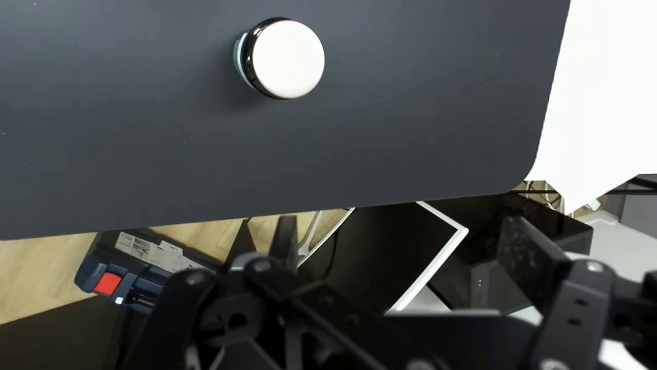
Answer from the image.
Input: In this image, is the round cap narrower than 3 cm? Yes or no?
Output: No.
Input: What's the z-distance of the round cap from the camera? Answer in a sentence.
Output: It's 27.4 cm away.
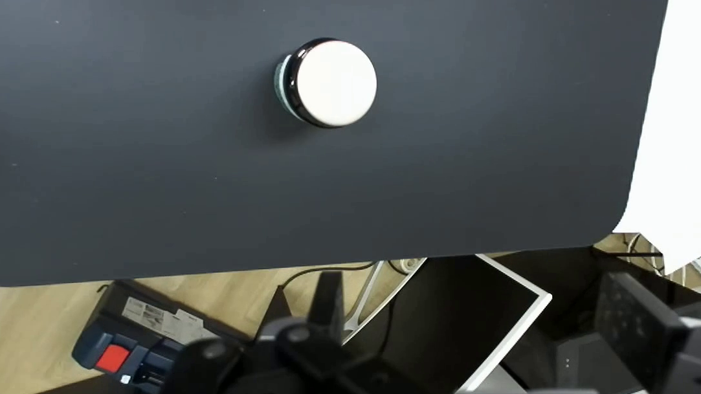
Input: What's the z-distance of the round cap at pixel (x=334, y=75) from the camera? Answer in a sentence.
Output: It's 31.4 cm away.
